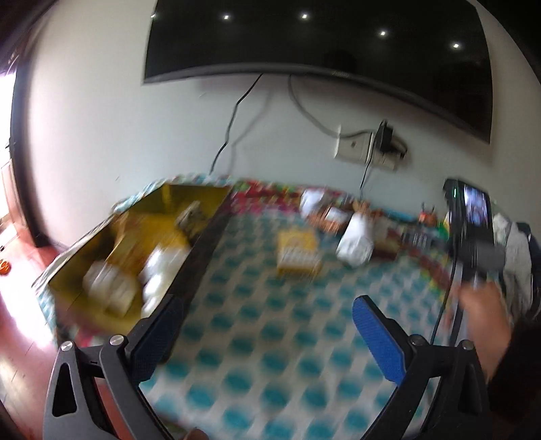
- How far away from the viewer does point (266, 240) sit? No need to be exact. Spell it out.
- three hundred forty-eight millimetres
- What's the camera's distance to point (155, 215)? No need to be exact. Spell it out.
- three hundred seventy-six millimetres
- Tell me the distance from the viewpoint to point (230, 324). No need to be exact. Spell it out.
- two hundred one millimetres
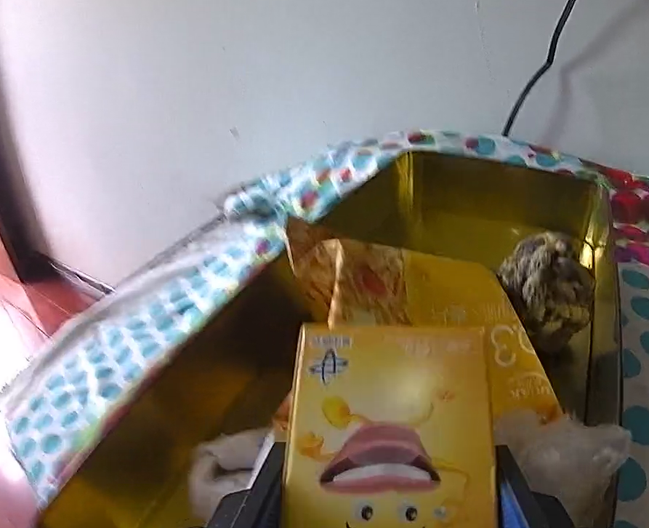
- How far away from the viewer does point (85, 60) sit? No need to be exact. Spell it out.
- eight hundred forty-two millimetres
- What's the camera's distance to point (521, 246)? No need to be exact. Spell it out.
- two hundred two millimetres
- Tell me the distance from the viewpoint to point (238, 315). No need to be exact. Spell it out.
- one hundred ninety-three millimetres
